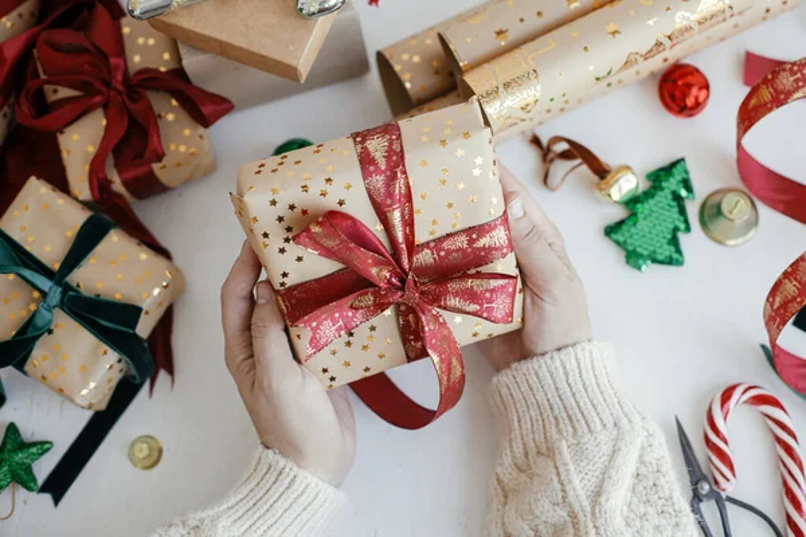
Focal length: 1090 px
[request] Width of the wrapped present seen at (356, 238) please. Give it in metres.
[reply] 0.189 metres.
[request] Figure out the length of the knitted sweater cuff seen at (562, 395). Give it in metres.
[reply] 0.089 metres.
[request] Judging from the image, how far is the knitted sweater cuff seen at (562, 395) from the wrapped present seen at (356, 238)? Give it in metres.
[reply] 0.199 metres.
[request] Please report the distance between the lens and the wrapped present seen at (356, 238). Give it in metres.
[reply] 0.684 metres.
